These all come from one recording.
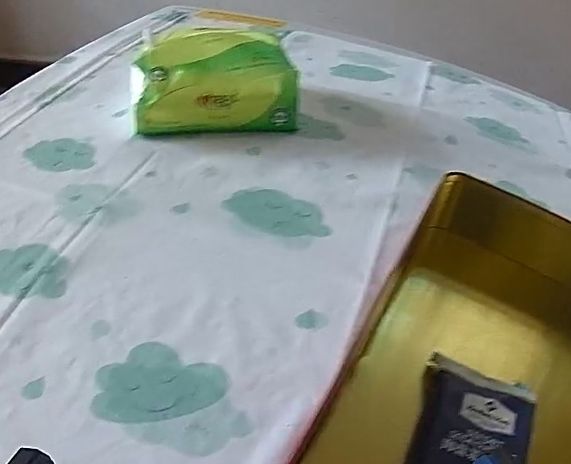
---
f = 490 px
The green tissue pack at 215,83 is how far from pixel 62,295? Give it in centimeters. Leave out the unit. 20.6
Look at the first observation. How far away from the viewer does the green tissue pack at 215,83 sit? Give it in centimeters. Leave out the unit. 38.2
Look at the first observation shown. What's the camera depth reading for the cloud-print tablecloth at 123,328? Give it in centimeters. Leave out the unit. 25.3
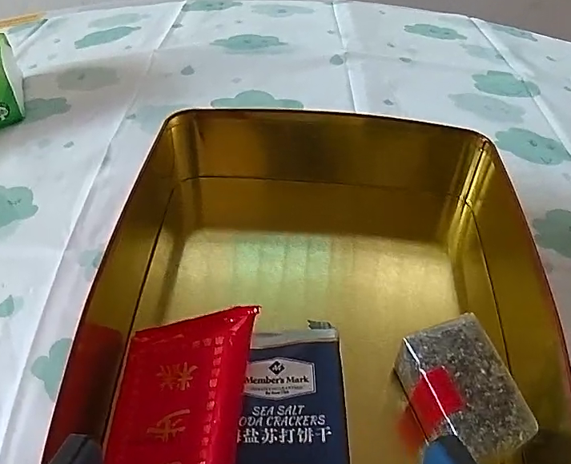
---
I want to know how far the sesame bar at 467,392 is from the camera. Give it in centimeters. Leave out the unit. 17.1
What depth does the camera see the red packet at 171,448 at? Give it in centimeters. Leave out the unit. 15.6
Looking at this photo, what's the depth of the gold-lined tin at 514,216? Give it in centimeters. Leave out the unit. 21.4
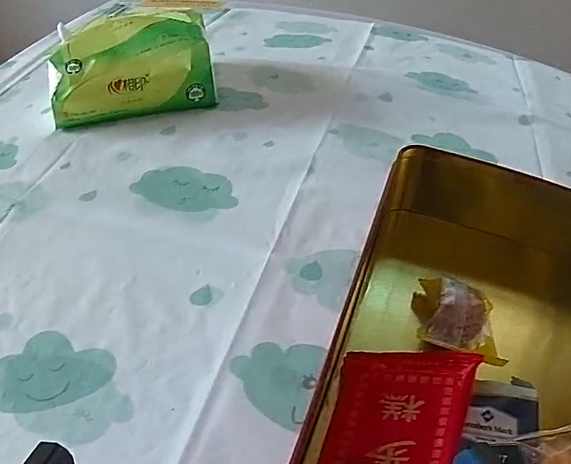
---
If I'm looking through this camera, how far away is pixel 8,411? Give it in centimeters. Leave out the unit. 19.7
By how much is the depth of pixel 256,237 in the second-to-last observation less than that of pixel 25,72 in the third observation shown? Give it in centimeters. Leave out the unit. 21.6
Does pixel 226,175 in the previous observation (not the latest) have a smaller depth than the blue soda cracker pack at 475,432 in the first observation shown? No
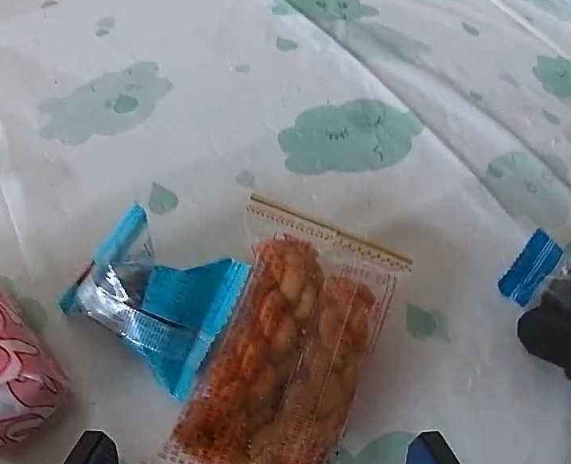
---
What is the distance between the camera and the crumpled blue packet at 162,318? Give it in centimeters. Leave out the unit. 13.5
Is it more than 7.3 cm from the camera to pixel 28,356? Yes
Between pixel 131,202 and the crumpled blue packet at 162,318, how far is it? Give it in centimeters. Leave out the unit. 6.7
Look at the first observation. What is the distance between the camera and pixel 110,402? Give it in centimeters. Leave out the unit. 21.9
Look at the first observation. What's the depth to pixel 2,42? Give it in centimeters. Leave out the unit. 167.4
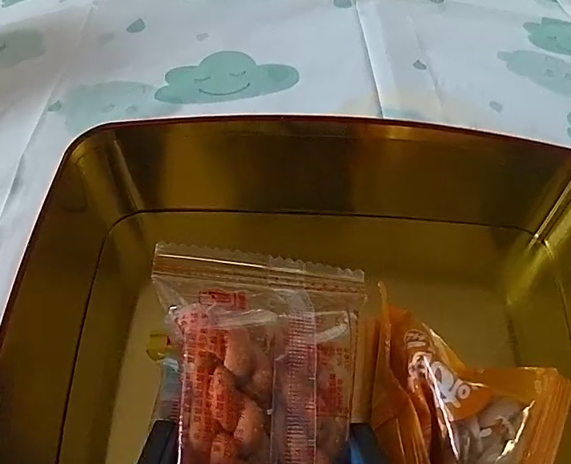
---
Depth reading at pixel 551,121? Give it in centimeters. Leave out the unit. 23.3
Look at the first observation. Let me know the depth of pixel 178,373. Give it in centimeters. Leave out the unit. 23.6
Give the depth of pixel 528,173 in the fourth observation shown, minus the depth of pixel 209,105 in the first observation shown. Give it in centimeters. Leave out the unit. -15.9
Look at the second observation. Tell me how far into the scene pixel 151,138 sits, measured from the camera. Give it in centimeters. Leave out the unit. 33.2
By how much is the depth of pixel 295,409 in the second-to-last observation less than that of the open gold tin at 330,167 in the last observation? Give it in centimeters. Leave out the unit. 3.7
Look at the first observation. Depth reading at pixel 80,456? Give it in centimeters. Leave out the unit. 19.6
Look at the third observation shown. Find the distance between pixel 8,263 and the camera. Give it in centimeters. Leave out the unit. 26.8
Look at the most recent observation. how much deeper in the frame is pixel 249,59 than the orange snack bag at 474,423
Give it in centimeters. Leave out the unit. 14.3
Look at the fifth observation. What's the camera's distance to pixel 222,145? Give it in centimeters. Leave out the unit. 15.7
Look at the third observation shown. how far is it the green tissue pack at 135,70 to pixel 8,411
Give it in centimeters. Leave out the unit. 26.7
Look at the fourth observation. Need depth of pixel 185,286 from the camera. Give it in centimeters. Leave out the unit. 14.0
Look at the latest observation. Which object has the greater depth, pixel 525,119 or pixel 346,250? pixel 525,119
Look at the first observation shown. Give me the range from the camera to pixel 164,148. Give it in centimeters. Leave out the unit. 38.4
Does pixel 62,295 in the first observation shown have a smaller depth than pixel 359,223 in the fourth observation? No
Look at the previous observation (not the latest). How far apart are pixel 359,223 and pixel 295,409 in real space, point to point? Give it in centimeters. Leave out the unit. 8.6
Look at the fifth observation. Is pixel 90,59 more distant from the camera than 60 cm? No
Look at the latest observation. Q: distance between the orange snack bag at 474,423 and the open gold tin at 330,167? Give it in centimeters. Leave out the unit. 9.3
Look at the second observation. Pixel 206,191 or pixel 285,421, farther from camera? pixel 206,191
